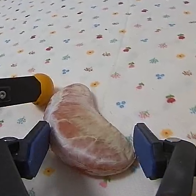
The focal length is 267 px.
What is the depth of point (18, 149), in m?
0.098
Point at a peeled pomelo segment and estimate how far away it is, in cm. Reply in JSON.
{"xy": [89, 135], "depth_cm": 12.9}
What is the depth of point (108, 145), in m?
0.127
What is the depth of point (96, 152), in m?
0.124
